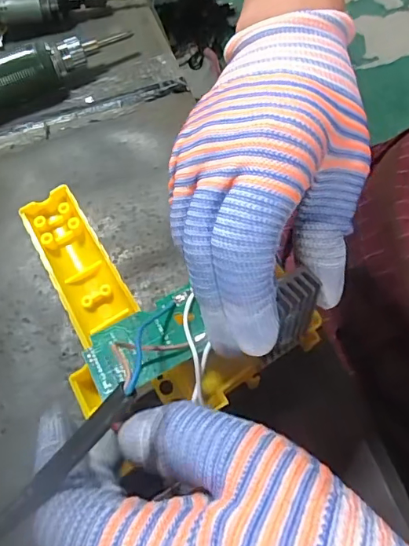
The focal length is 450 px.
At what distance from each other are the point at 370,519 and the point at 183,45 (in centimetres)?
156.2

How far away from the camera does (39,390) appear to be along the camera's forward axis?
248 mm

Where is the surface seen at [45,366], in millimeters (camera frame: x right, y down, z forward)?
(-87, 47, 253)

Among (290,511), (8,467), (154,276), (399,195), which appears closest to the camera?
(290,511)

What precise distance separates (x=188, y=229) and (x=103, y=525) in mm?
98

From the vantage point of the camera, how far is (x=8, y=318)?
10.50 inches

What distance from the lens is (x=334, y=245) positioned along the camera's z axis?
0.194 metres

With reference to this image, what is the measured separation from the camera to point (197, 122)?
0.613ft

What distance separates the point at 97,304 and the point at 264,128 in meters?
0.140

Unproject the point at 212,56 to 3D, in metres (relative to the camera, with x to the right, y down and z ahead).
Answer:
(0.026, -0.737, 1.426)

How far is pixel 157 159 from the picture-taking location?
1.027 feet

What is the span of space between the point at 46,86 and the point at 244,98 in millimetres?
235

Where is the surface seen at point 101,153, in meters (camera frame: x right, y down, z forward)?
(-0.077, -0.090, 0.318)

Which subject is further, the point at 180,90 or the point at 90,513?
the point at 180,90

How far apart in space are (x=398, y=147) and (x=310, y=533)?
30.3 cm

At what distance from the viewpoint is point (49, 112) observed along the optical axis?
1.107 ft

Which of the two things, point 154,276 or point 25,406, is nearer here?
point 25,406

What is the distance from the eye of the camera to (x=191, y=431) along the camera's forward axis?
0.168m

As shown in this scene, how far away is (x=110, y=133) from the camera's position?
0.326 meters

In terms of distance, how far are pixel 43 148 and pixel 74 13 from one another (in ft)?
0.547

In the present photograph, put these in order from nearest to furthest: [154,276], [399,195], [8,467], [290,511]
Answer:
1. [290,511]
2. [8,467]
3. [154,276]
4. [399,195]

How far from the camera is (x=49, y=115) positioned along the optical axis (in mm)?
334
